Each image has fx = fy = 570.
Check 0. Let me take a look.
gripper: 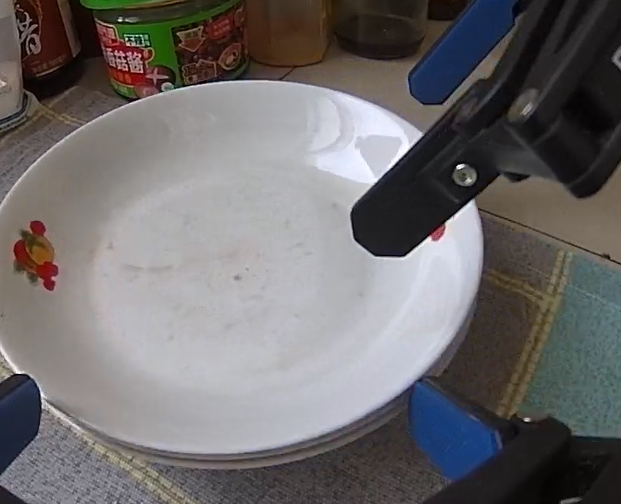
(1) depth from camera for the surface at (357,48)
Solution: 38.0 centimetres
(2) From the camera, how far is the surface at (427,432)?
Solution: 12.7 centimetres
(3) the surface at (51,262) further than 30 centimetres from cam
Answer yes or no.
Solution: no
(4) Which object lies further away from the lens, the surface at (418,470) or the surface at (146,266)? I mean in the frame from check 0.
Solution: the surface at (146,266)
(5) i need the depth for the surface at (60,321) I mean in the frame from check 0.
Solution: 18.8 centimetres
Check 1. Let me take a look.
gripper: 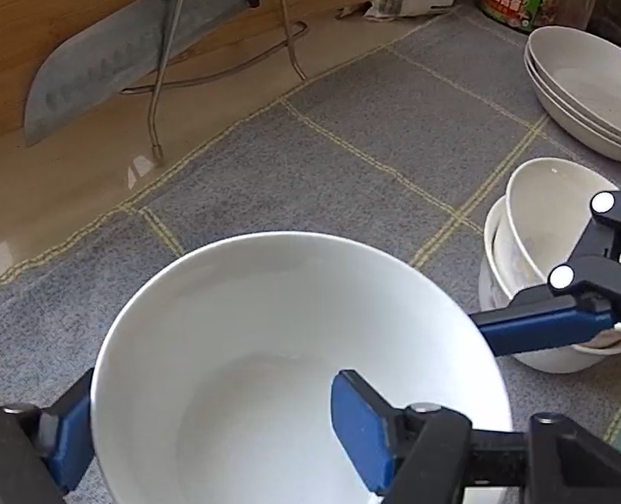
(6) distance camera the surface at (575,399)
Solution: 29.4 centimetres
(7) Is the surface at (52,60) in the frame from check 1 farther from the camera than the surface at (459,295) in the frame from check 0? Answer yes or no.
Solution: yes
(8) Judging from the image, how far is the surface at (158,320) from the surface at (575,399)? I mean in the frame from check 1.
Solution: 24.8 centimetres
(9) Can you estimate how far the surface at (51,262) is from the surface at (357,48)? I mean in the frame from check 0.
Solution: 26.5 centimetres
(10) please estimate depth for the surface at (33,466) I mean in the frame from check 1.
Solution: 7.7 centimetres
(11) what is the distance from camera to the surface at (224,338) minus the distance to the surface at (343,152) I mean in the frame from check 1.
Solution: -23.2 centimetres
